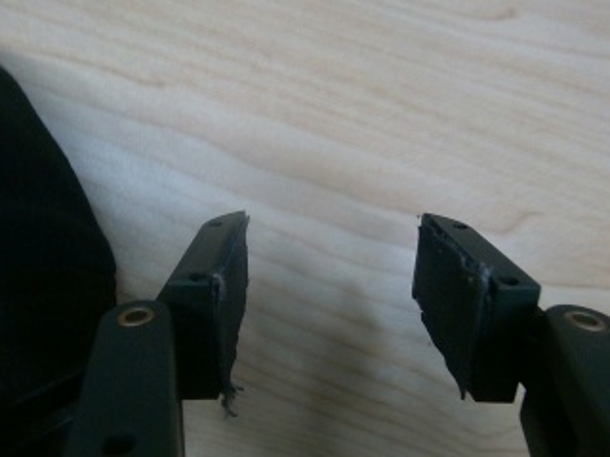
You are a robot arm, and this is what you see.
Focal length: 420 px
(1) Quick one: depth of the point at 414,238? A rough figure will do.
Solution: Estimated at 14 cm.
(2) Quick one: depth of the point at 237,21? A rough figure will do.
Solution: Estimated at 16 cm.
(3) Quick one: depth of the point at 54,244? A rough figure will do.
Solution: Estimated at 9 cm.
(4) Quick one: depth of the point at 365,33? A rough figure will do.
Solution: Estimated at 17 cm.
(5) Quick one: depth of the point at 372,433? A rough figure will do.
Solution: Estimated at 12 cm.
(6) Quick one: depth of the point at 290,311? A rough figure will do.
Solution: Estimated at 12 cm.
